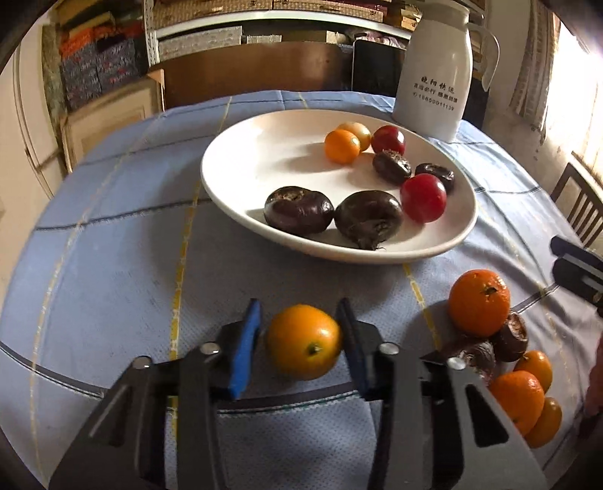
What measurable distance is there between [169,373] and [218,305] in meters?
0.066

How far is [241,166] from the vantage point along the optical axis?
20.6 centimetres

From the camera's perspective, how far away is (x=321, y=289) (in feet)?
0.463

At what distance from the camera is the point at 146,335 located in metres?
0.114

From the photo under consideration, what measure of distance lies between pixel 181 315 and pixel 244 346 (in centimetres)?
6.6

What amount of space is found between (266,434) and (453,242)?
5.88 inches

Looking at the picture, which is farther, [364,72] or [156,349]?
[364,72]

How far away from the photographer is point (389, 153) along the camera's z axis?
0.652 feet

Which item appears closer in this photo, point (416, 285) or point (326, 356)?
point (326, 356)

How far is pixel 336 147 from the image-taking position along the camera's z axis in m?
0.207

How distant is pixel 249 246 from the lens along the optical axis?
0.530ft

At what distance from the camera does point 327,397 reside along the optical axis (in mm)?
100

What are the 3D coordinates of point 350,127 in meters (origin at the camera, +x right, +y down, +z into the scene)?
(0.058, -0.132, 0.226)

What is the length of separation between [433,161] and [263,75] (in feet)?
3.116

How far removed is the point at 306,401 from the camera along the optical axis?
0.324 ft

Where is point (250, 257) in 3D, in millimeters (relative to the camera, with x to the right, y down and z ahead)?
(-33, 6, 156)

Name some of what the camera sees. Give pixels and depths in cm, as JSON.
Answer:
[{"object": "white dish", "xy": [264, 158], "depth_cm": 22.5}, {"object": "blue tablecloth", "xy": [113, 245], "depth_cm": 15.7}, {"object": "small orange fruit", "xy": [303, 341], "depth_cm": 8.8}]
